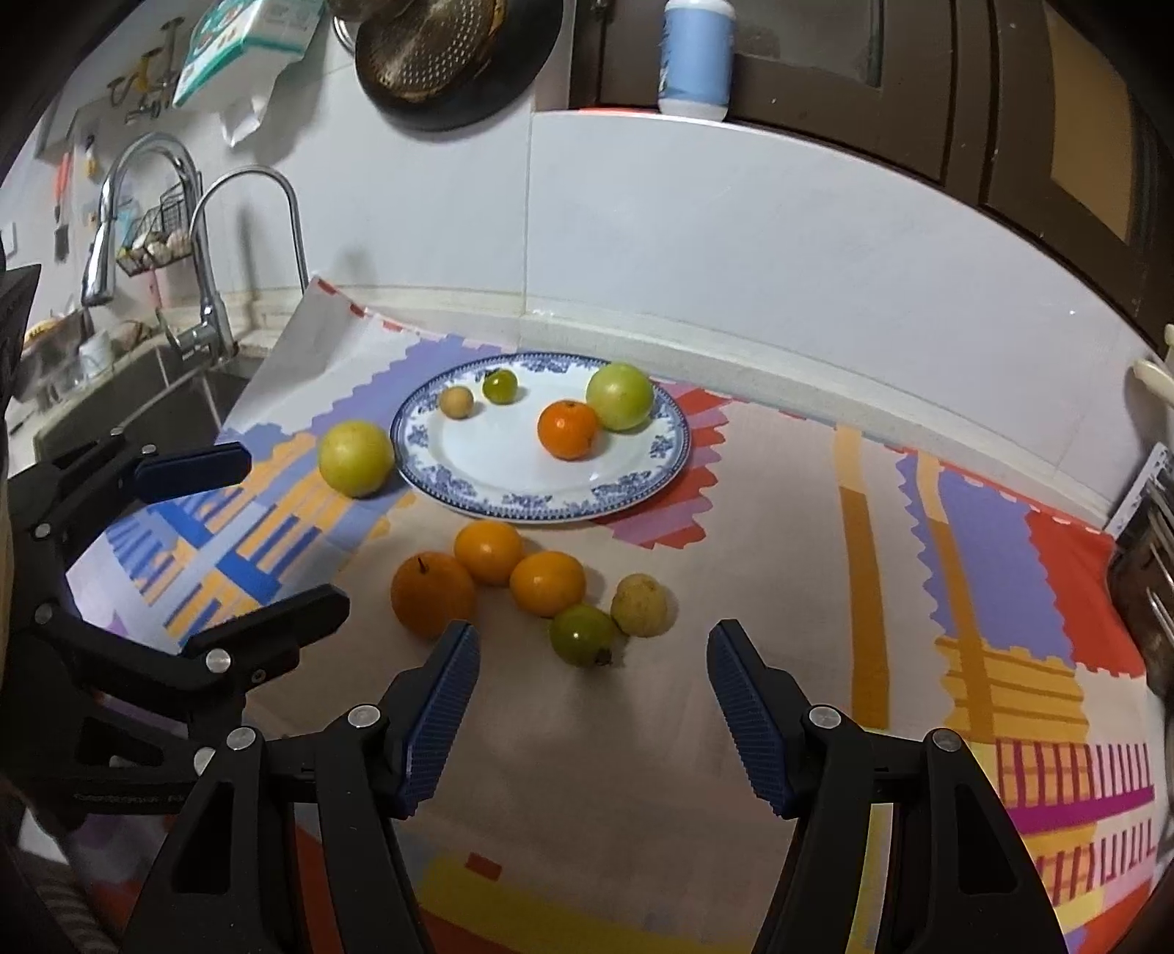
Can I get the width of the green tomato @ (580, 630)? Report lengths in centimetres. 2.8 cm
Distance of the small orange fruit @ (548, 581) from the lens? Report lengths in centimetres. 20.1 cm
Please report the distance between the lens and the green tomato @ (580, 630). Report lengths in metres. 0.186 m
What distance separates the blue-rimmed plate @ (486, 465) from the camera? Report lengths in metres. 0.295 m
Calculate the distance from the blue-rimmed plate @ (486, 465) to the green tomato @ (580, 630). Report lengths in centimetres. 15.0 cm
